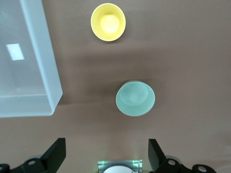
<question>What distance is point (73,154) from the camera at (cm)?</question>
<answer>Around 58.9cm.</answer>
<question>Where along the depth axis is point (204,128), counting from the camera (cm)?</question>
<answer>Point (204,128) sits about 53.4cm away.</answer>
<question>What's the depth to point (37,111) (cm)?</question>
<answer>It's about 39.4cm away.</answer>
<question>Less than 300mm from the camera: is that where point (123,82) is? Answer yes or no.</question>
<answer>no</answer>
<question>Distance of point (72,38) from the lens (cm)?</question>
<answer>Approximately 39.5cm.</answer>
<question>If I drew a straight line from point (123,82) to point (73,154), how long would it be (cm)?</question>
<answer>approx 38.8cm</answer>
